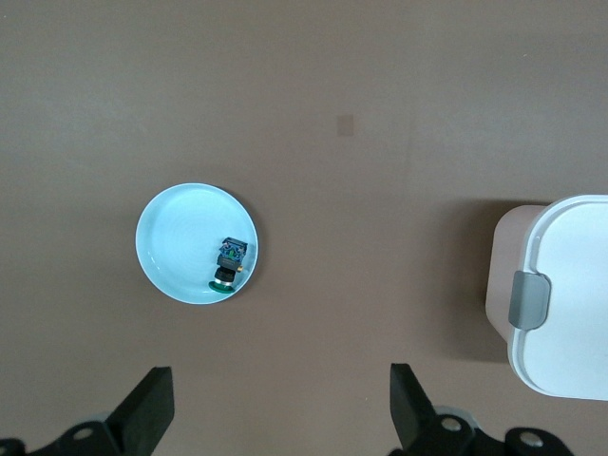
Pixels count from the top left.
Q1. Compared to the white box at [571, 304], is the light blue plate at [180, 237] more to the left or to the right in this photo?
A1. left

Q2. To bring the push button switch into line with the stationary gripper, toward which side of the picture should it be moved?
A2. right

